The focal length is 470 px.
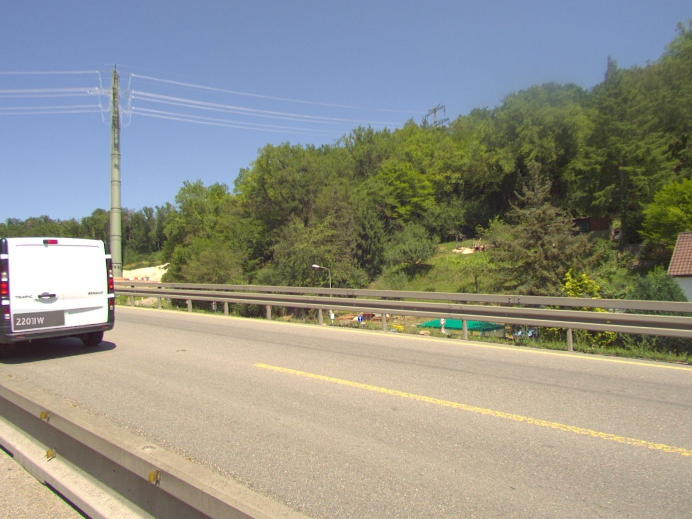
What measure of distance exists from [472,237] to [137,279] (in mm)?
65846

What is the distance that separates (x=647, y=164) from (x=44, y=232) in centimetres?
5256

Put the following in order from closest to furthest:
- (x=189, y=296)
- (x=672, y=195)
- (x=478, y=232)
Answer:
(x=189, y=296) < (x=672, y=195) < (x=478, y=232)

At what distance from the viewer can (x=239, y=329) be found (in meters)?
10.9

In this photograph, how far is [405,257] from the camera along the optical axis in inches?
2329

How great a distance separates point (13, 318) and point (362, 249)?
56.1m

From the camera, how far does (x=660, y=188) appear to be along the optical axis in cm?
4568

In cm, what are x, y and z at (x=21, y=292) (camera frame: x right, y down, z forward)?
(-438, 44, 610)

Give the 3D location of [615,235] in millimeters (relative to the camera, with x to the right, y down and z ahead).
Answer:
(30623, -2597, 55339)

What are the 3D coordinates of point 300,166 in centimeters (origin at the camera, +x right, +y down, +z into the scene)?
(-727, -1435, 7412)

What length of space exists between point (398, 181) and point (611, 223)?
94.1ft

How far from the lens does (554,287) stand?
28938 millimetres

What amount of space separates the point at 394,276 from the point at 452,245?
1158 centimetres

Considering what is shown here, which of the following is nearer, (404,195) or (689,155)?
(689,155)

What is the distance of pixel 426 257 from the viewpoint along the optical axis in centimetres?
5976

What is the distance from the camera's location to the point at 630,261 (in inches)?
1808

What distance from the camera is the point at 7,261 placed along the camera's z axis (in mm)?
6651

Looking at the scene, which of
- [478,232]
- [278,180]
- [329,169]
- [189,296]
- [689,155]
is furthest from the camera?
[329,169]

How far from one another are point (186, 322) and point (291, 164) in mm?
65831

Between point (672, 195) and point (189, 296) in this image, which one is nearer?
point (189, 296)

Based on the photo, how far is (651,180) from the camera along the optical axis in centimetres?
4618

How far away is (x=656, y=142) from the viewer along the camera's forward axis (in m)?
48.1

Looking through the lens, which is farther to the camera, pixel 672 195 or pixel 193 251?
pixel 193 251
